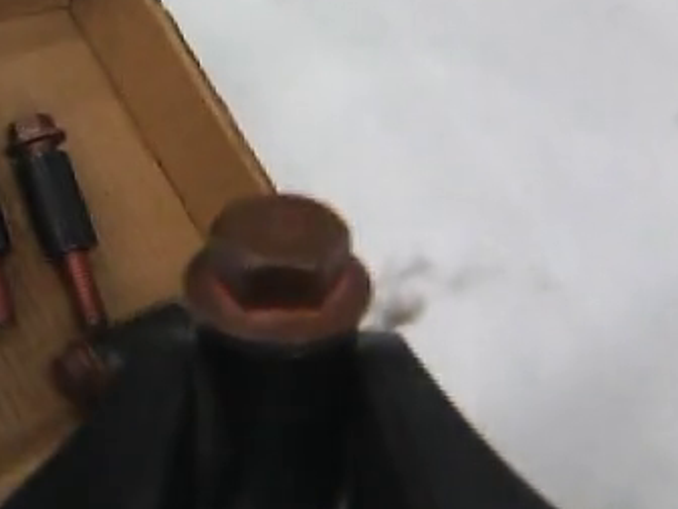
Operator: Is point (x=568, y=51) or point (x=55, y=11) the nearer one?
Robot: point (x=55, y=11)
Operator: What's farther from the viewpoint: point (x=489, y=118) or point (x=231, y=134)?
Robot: point (x=489, y=118)
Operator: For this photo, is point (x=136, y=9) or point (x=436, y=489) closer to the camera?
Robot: point (x=436, y=489)
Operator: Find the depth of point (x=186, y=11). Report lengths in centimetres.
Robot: around 39.3 cm
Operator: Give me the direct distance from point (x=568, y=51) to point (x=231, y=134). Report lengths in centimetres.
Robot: around 22.9 cm
